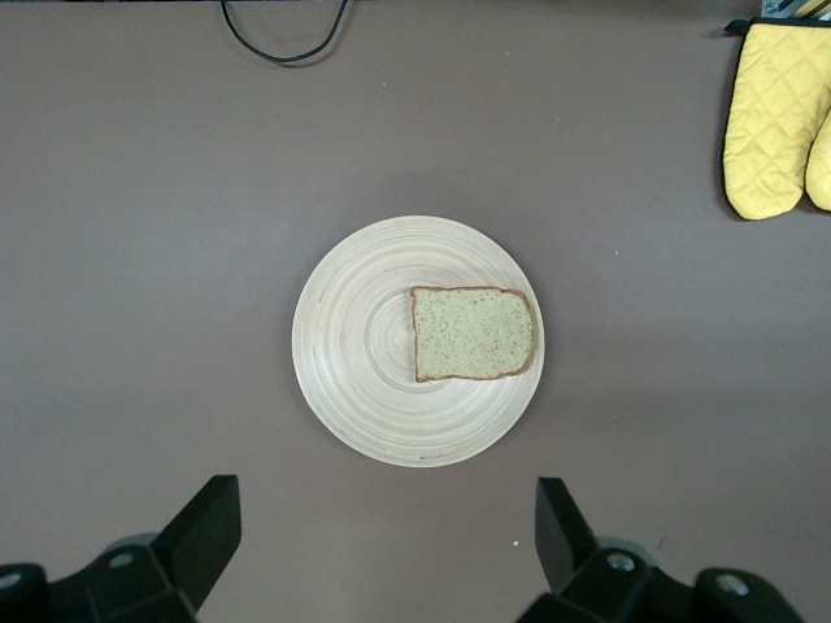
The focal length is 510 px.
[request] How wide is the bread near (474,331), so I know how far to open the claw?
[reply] around 14.0 centimetres
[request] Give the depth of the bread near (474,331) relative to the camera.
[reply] around 59.1 centimetres
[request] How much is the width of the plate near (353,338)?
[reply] around 30.0 centimetres
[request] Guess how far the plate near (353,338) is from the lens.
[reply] around 62.3 centimetres
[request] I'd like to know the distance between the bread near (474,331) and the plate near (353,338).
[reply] around 14.9 centimetres
